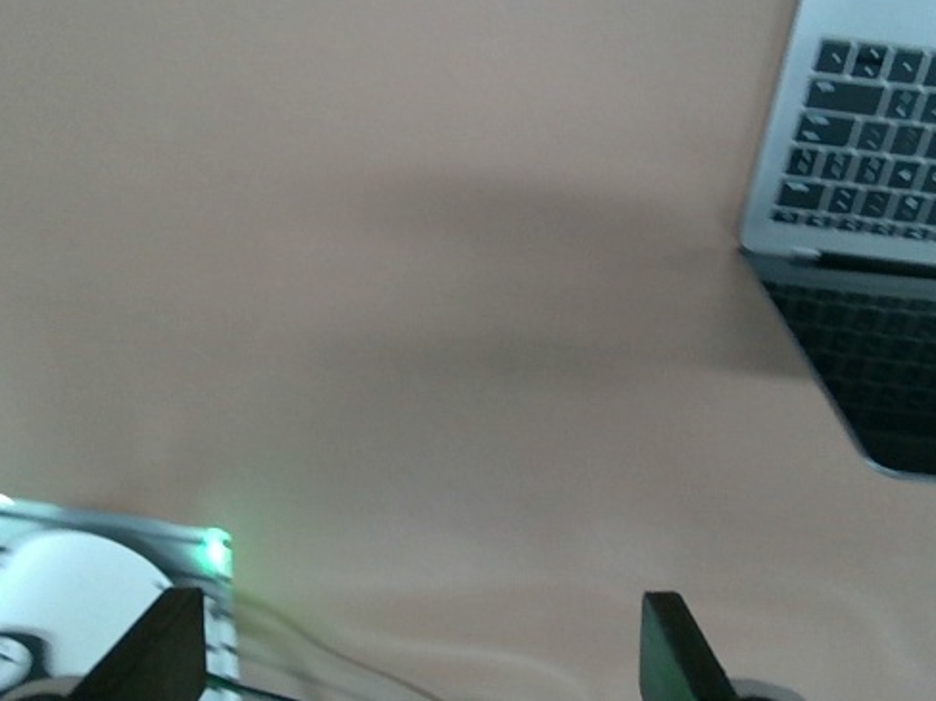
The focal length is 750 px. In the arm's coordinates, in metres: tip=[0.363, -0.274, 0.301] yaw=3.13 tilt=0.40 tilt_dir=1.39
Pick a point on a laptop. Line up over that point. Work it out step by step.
Laptop: pixel (929, 145)
Going straight down, the gripper lands at: (489, 189)
Gap right in the picture: about 0.240 m
Gap up in the picture: about 0.028 m
Picture right, in the arm's axes = (cos(yaw), sin(yaw)) = (cos(3.13), sin(3.13)) = (-1.000, 0.012)
Picture up, in the arm's axes = (-sin(yaw), cos(yaw)) = (-0.012, -1.000)
Move = gap right * picture right + gap up * picture up = 0.240 * (-1.000, 0.012) + 0.028 * (-0.012, -1.000) = (-0.240, -0.025) m
Target = tip + move = (0.363, -0.274) + (-0.240, -0.025) = (0.123, -0.299) m
Distance to move = sqrt((-0.240)^2 + (-0.025)^2) = 0.241 m
Already lined up (within 0.02 m)? 0.241 >= 0.02, so no
